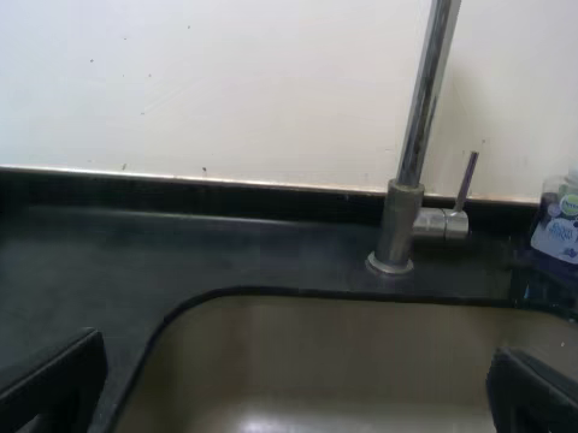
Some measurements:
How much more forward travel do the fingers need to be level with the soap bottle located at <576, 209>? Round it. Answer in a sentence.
I'd say 32 cm.
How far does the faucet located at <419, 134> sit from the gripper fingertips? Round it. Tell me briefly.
approx 31 cm
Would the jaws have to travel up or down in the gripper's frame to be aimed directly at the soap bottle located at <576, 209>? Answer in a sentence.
Go down.
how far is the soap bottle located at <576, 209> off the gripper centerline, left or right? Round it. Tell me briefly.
Estimate: 30 cm to the right.
